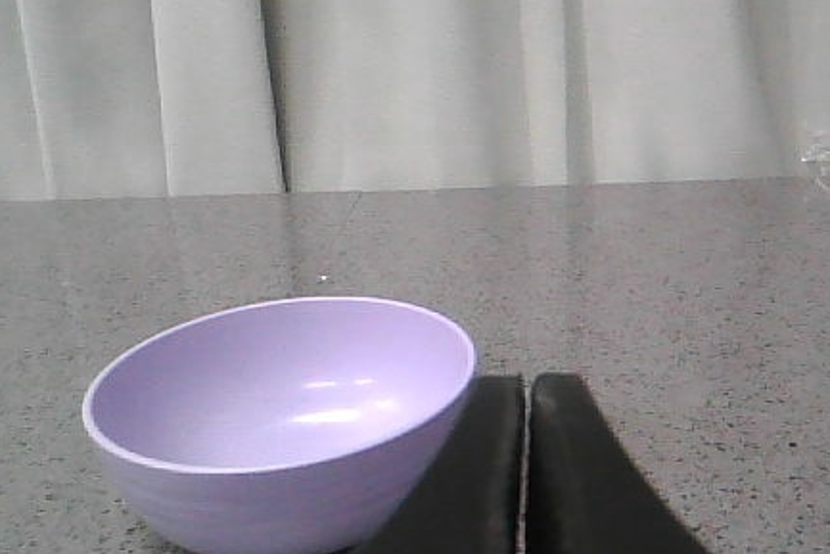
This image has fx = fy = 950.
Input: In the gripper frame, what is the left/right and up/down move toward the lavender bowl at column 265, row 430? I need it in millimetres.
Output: 101 mm to the left; 144 mm down
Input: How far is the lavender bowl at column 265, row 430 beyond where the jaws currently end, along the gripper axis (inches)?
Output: 8.5 in
